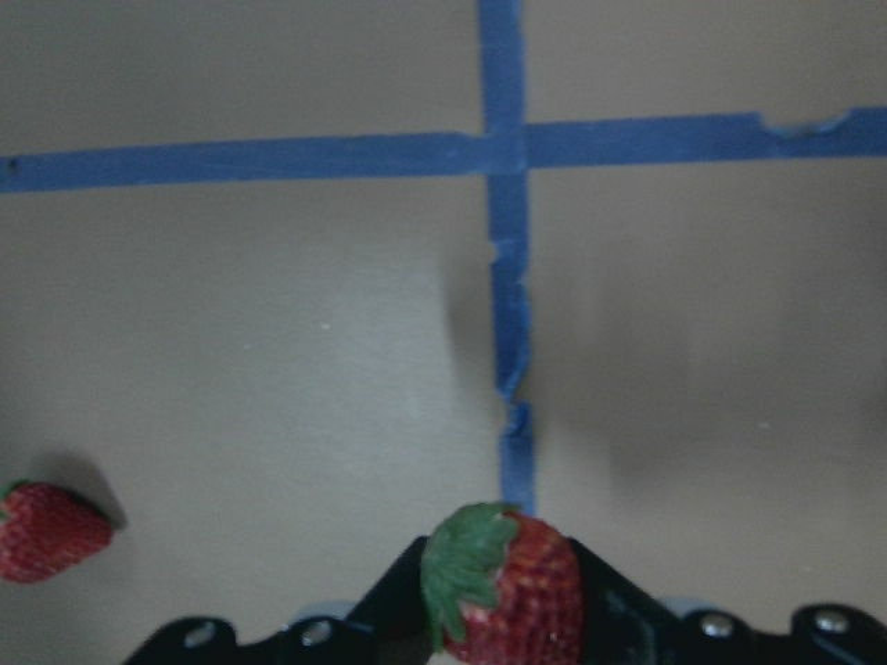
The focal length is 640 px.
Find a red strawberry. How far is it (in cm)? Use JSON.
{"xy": [501, 574], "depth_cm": 11.9}
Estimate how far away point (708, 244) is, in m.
0.144
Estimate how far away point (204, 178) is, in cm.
16.6
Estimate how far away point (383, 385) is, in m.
0.173
